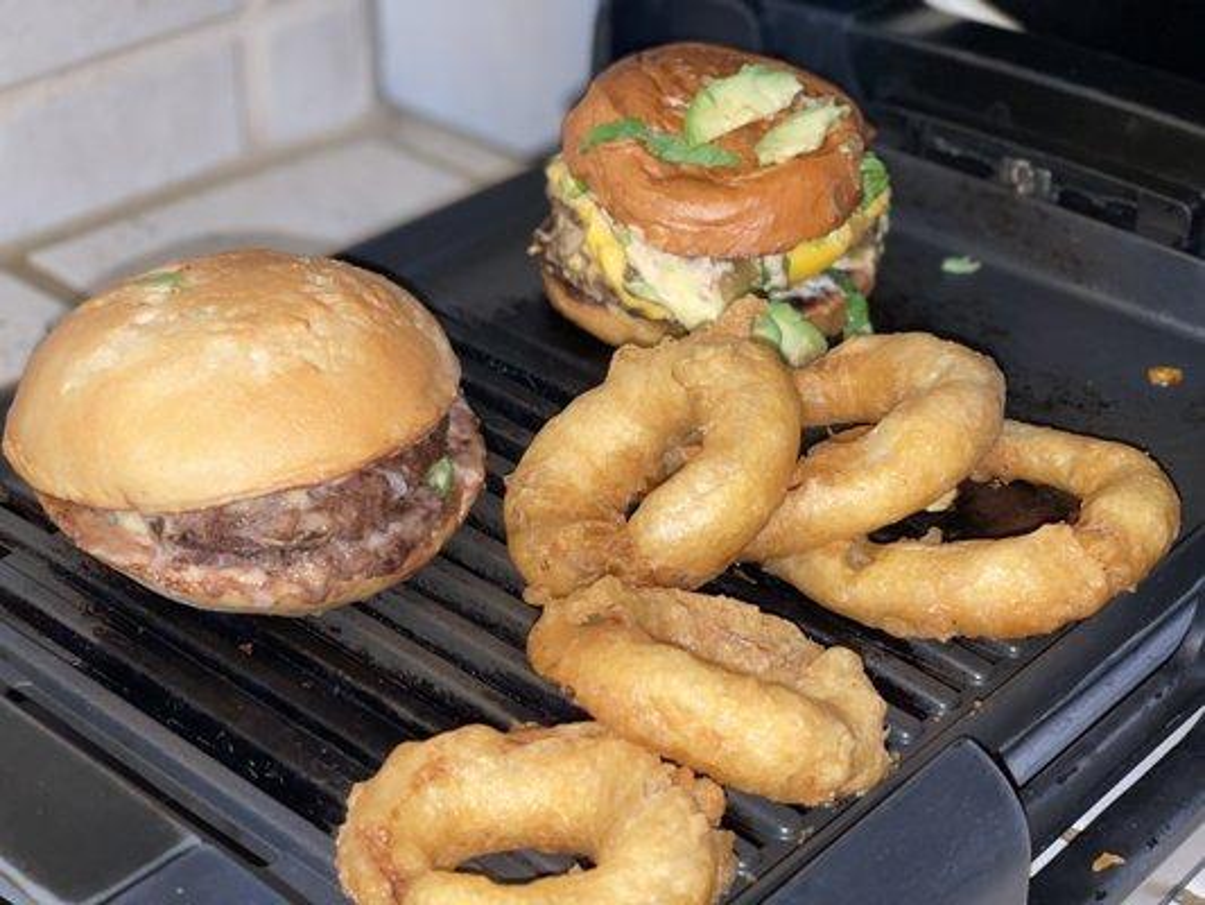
Query: Find the depth of the beef patty @ (301, 521). I need it in inches.
Result: around 28.5 inches
Query: Of the burger bottom bun @ (252, 580) and point (674, 26), which has the smaller depth?
Result: the burger bottom bun @ (252, 580)
Query: How far away from the viewer does the truffle burger @ (711, 197) sit in inches?
Result: around 31.8 inches
Query: Camera distance of the battered onion ring @ (1020, 562) in inches?
Result: around 28.3 inches
Query: Could you figure out which of point (249, 688) and point (1038, 367) is farther away?
Result: point (1038, 367)
Query: depth of the burger top bun @ (711, 191)
I need it in inches.
Result: around 31.9 inches
